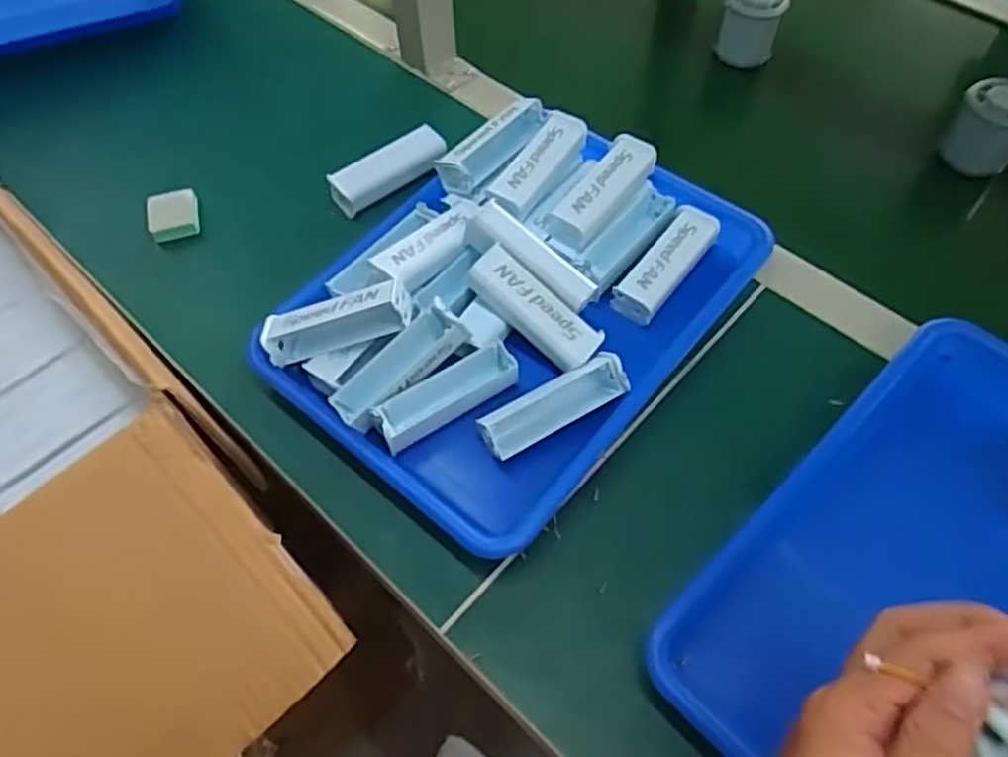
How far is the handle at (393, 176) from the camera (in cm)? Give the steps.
Endpoints: (333, 201), (440, 135)
True span ~ 10.6 cm
Apparent span = sqrt((440 - 333)**2 + (201 - 135)**2) = 126 px
Focal length ~ 720 px
Depth = focal length * true span / apparent span = 720 * 10.6 / 126 = 60.6 cm
